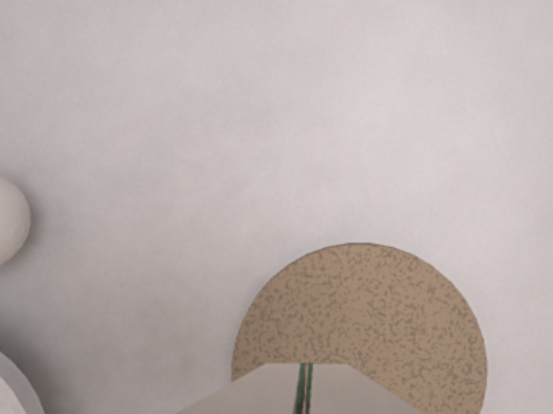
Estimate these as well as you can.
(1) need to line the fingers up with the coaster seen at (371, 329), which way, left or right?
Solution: right
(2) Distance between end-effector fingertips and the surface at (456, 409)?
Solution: 0.096 m
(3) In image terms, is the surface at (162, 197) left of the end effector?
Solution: yes
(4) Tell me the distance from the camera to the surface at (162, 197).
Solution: 0.178 m
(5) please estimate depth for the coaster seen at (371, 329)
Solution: 0.176 m
